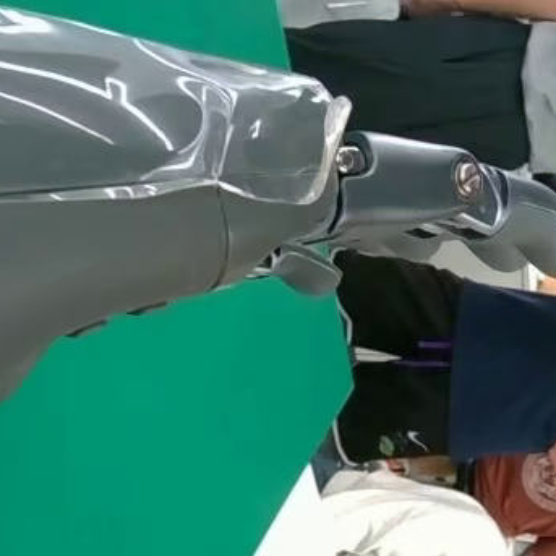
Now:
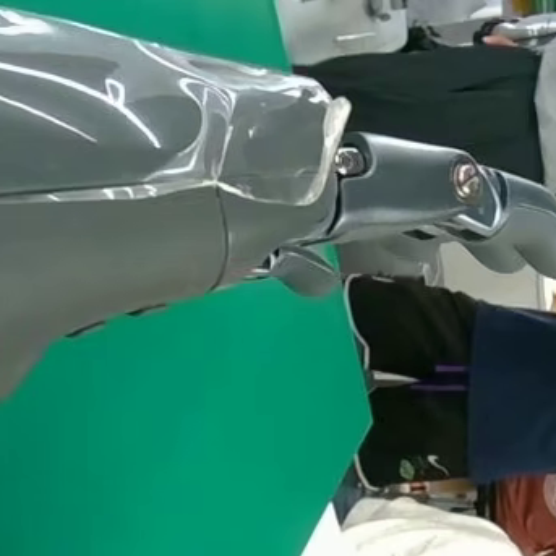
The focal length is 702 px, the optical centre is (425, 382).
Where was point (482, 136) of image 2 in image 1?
[470, 111]
